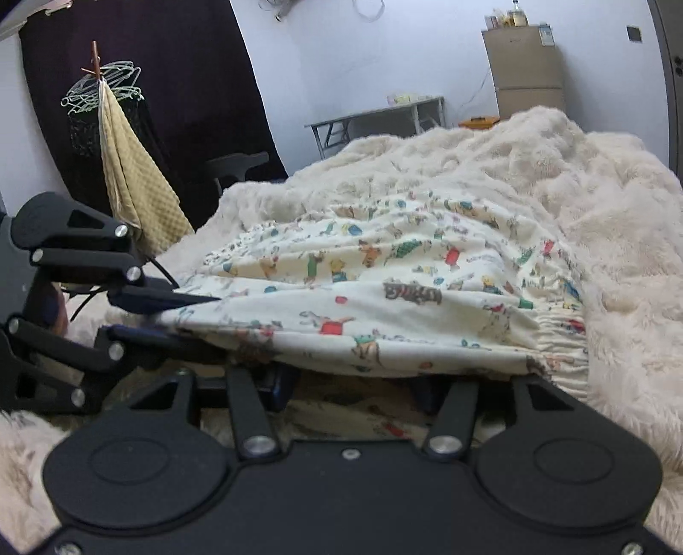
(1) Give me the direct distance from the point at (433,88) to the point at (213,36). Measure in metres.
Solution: Straight line: 1.685 metres.
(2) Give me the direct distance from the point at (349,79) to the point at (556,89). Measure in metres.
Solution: Straight line: 1.697 metres.
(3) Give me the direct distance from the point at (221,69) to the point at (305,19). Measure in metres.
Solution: Straight line: 0.988 metres.
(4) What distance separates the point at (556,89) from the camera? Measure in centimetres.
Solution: About 111.4 centimetres from the camera.
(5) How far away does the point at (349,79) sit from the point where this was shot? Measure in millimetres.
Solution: The point at (349,79) sits about 2263 millimetres away.
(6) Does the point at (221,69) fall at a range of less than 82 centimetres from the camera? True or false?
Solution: false
